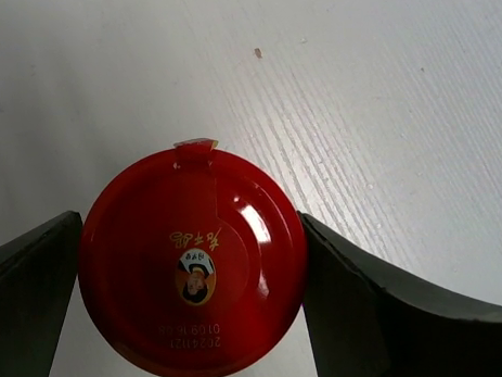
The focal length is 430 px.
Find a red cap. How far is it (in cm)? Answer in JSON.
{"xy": [194, 246], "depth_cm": 11.7}
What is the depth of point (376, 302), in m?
0.08
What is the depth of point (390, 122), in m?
0.25
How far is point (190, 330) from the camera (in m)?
0.12
